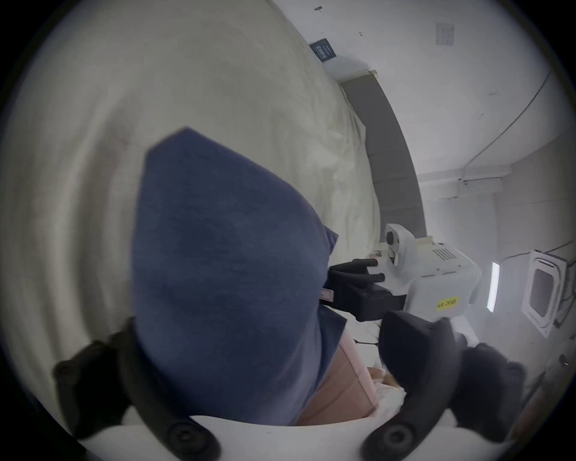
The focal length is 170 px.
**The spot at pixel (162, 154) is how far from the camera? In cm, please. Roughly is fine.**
7 cm.

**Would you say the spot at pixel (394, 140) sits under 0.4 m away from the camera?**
no

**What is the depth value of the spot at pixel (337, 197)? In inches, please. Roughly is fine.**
13 in from the camera.

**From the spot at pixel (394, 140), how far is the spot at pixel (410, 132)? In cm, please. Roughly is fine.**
It's about 104 cm.

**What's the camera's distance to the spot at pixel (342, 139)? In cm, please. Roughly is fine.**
The depth is 48 cm.

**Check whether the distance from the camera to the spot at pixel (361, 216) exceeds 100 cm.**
no

